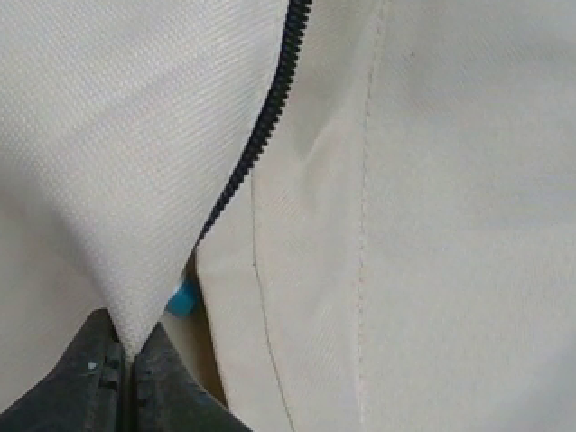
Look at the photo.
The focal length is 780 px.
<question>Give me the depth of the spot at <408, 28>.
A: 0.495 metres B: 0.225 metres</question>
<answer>B</answer>
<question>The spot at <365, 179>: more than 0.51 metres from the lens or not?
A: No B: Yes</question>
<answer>A</answer>
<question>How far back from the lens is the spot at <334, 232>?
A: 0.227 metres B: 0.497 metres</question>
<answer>A</answer>
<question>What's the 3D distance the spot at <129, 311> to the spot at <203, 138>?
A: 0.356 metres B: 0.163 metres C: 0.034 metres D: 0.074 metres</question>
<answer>C</answer>
